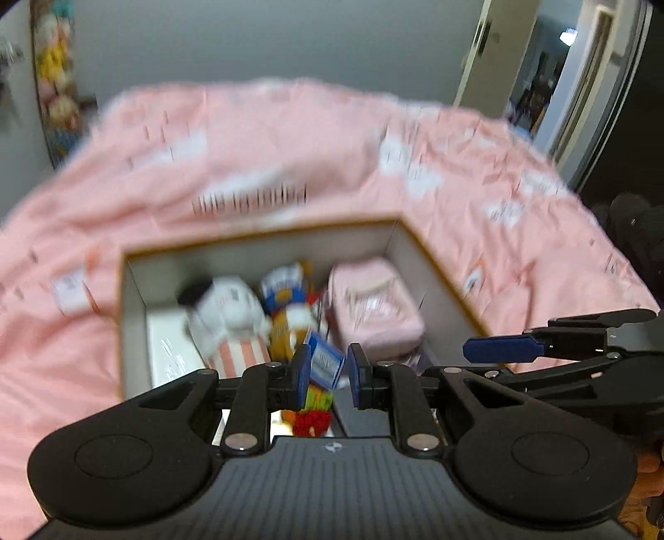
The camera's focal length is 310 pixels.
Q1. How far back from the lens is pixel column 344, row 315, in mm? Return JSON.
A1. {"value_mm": 312}

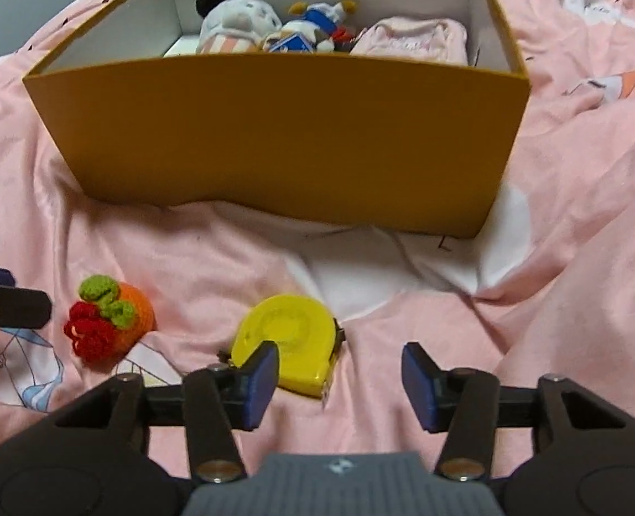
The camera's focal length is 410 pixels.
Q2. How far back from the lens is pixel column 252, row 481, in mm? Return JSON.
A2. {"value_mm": 53}

